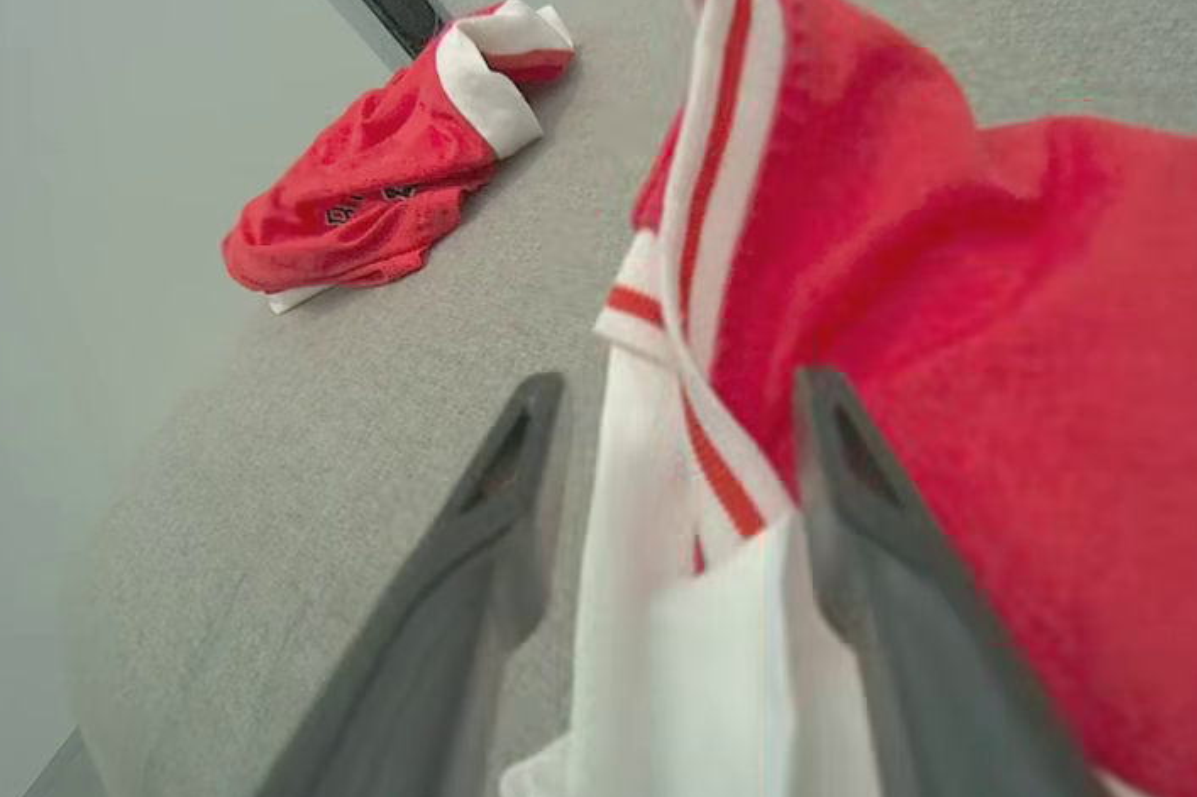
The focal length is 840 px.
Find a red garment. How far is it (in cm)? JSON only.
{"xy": [353, 215], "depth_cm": 38.0}
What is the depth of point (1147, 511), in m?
0.132
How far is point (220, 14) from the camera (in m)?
0.799
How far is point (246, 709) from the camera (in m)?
0.265
